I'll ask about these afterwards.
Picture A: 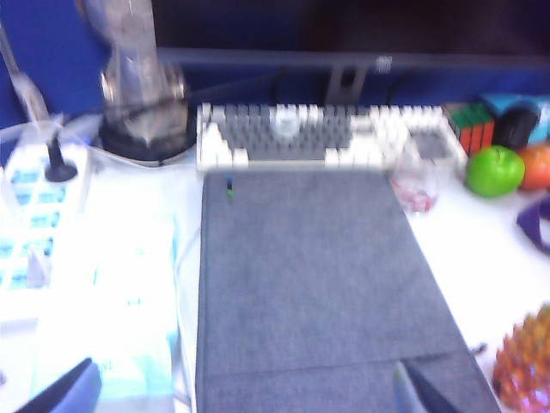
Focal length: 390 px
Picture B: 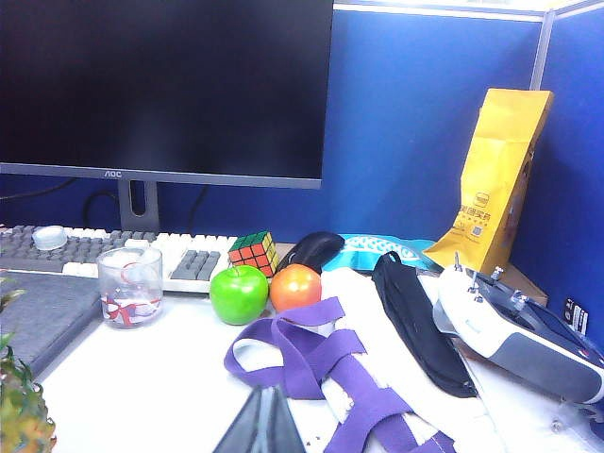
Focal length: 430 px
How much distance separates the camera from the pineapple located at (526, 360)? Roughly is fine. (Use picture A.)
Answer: approximately 35 cm
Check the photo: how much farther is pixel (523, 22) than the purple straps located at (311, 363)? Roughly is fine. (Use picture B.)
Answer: approximately 25 cm
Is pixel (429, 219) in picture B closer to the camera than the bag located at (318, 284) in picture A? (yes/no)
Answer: no
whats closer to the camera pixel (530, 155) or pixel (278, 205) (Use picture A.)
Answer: pixel (278, 205)
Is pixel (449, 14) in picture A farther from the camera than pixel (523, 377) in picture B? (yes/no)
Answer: yes
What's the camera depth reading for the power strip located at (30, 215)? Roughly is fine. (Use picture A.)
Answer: approximately 46 cm
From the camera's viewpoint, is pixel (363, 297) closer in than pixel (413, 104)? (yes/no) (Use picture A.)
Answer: yes
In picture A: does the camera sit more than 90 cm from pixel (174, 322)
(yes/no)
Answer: no
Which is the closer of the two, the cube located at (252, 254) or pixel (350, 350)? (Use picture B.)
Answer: pixel (350, 350)
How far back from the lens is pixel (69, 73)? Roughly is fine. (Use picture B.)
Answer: approximately 59 cm
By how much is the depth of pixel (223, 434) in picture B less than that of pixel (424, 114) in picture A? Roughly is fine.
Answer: 30 cm
